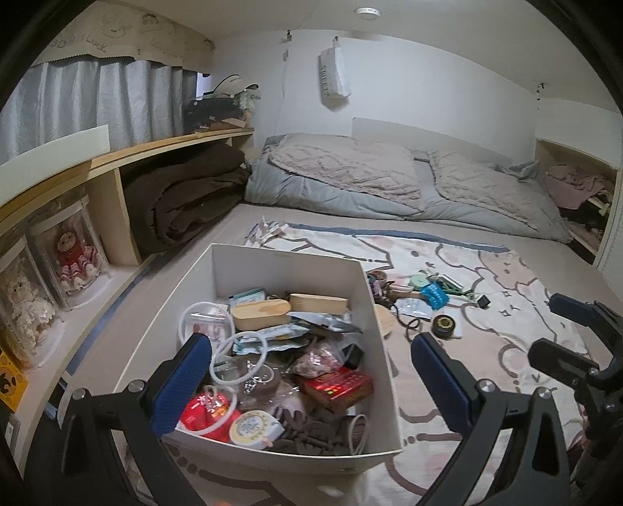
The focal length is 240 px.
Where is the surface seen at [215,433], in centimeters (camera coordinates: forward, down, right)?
(18.8, 17.2, -9.7)

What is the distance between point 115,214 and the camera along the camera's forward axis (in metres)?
0.403

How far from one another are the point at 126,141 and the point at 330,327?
3.108 ft

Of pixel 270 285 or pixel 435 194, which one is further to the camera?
pixel 435 194

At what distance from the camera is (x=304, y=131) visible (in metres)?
1.198

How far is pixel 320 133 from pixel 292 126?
0.165 meters

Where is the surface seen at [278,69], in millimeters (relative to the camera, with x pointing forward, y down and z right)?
(990, -1100, -169)

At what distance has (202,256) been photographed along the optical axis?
353 millimetres

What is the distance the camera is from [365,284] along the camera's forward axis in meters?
0.349

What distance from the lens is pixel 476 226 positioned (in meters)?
0.914

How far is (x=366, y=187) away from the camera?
0.938 meters

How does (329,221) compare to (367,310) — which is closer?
(367,310)

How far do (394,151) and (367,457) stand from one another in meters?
1.232

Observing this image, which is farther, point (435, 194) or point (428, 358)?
point (435, 194)

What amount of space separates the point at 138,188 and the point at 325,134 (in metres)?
1.065

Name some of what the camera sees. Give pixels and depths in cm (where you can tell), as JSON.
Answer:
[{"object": "low wooden shelf", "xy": [168, 144], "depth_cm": 51.0}, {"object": "white box", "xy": [288, 269], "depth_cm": 40.7}, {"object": "cartoon blanket", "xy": [506, 350]}, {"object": "red packet", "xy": [339, 385], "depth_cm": 23.3}, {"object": "brown blanket", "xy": [187, 199], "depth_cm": 53.0}]

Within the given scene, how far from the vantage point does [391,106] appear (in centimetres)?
105.7

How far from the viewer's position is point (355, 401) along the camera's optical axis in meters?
0.221
